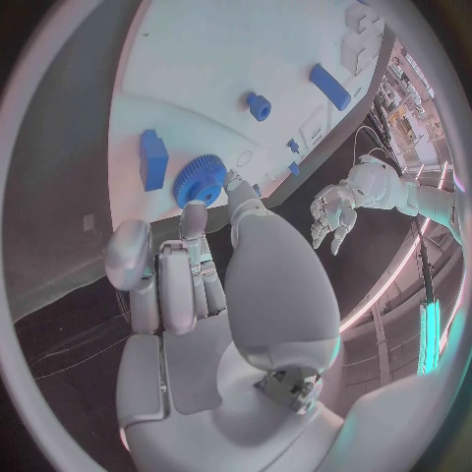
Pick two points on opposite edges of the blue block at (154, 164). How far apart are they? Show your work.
Physical size ≈ 3.1 cm
Endpoints: (154, 130), (154, 190)
Size in the image = 190 − 130 = 60 px
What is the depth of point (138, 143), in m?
0.065
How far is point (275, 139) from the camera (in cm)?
15.1
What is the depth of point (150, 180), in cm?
6.5
